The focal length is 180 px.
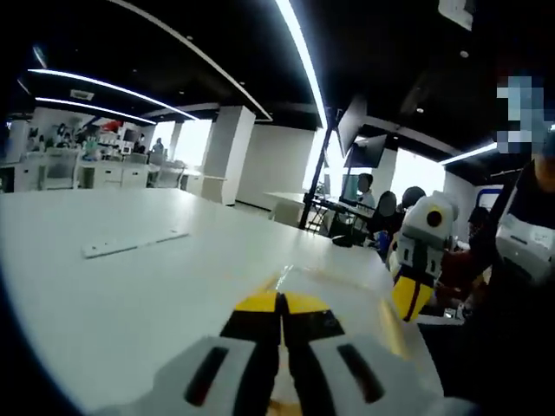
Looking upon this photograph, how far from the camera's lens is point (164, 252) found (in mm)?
314

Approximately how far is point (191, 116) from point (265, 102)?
9.345 feet

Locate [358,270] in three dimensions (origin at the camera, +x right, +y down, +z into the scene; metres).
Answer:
(0.225, 0.184, 0.473)

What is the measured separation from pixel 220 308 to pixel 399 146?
17.909ft

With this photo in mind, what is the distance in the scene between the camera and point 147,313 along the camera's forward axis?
6.09 inches

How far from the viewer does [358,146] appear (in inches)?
69.81

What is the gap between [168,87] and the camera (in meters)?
3.195

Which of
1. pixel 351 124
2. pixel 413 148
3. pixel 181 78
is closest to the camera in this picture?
pixel 351 124

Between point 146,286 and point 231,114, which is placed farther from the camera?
point 231,114

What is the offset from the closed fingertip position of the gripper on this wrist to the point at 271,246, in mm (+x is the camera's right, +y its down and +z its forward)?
(-24, 65, 404)

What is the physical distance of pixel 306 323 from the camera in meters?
0.069

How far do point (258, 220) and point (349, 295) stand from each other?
1.832 ft

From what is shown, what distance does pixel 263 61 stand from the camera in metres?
2.400

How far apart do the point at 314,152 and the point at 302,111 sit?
119.9 cm

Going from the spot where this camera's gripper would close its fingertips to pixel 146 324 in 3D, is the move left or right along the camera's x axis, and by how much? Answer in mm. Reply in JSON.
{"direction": "left", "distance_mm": 157}

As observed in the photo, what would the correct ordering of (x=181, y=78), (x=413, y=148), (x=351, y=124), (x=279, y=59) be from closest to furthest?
(x=351, y=124)
(x=279, y=59)
(x=181, y=78)
(x=413, y=148)

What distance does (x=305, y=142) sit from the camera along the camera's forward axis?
15.956 ft

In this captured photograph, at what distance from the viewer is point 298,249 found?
0.563 meters

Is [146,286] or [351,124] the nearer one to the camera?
[146,286]

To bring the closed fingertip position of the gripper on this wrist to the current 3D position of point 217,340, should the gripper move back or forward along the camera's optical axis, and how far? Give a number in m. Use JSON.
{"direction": "back", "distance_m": 0.069}

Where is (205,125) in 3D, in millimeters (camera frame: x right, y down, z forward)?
(-2487, -2697, 5177)

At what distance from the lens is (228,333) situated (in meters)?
0.063

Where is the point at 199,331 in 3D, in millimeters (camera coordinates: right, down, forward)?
(-98, 149, 165)

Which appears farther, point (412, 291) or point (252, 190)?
point (252, 190)

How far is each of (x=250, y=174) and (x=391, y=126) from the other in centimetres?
406.6

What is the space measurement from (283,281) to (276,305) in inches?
10.78

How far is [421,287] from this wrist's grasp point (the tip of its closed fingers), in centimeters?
16.2
